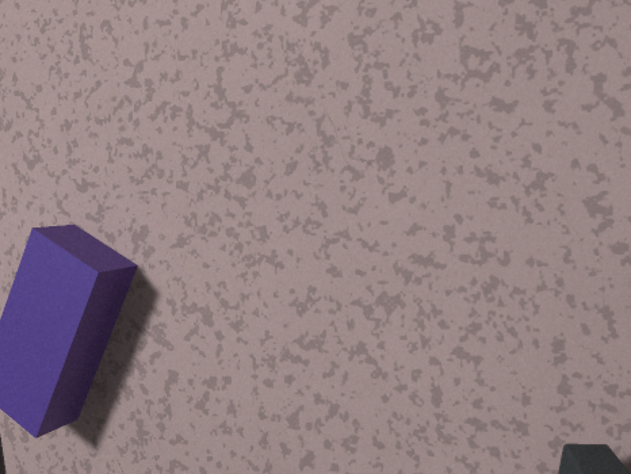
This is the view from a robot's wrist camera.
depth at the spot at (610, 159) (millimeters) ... 129
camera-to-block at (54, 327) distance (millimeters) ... 167
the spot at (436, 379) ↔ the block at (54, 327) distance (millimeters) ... 92
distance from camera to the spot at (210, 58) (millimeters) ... 161
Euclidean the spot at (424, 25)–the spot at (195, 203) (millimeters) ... 68
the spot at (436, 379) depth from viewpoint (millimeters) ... 146
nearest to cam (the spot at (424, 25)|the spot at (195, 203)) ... spot at (424, 25)
